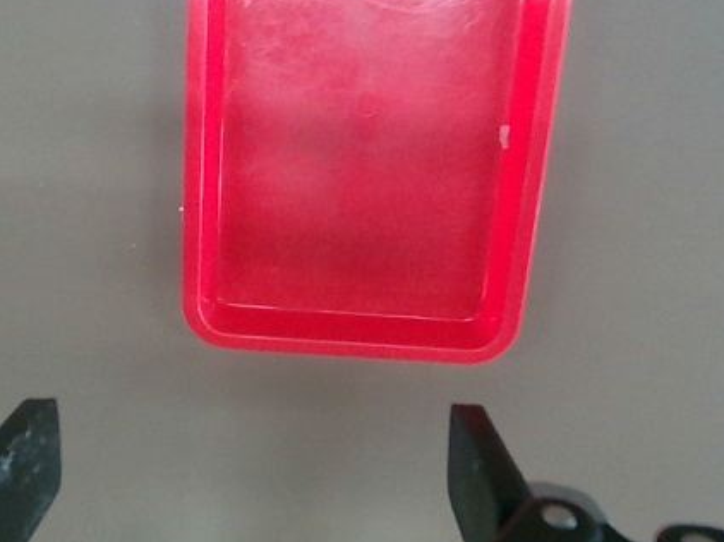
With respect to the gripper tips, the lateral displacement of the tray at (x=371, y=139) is 0.065 m right.
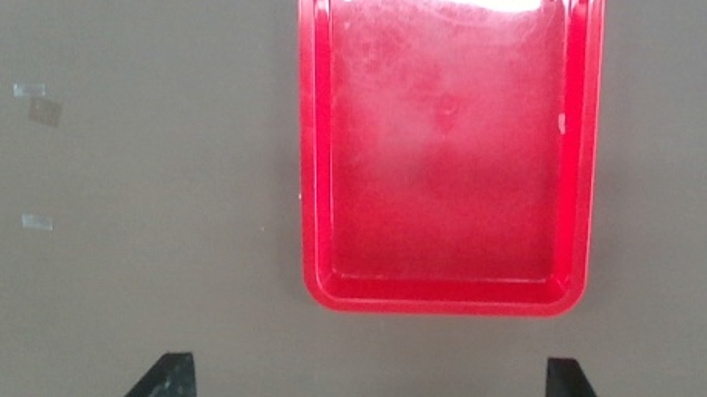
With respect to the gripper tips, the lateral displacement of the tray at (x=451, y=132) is 0.048 m right.
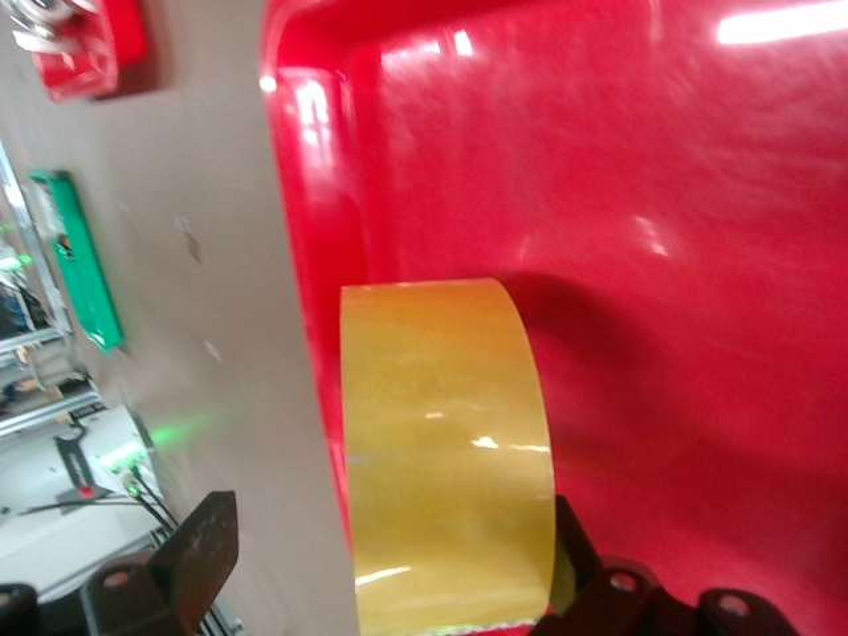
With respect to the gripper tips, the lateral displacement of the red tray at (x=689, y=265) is 0.083 m right.
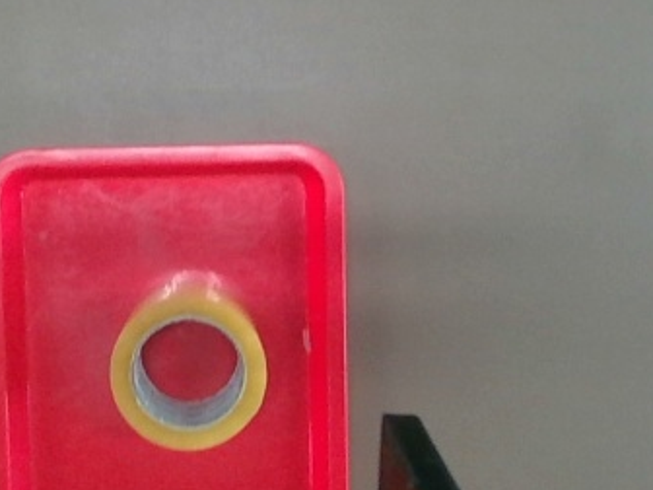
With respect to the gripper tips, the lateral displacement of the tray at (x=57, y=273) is 0.108 m left.
